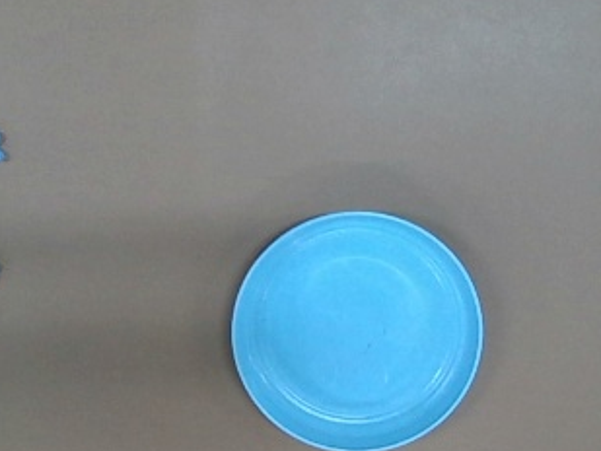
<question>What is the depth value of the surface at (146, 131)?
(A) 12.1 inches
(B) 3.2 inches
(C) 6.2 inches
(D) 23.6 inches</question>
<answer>D</answer>
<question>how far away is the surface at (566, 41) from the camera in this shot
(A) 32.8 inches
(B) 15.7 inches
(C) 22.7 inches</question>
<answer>C</answer>
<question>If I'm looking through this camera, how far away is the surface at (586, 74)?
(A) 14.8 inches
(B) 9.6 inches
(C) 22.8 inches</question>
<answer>C</answer>
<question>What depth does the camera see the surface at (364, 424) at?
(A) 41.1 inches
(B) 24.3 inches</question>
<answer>B</answer>
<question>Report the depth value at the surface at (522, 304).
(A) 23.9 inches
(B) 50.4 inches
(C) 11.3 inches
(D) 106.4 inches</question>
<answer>A</answer>
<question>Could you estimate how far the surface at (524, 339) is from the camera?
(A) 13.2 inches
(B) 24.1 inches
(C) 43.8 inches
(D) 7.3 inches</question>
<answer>B</answer>
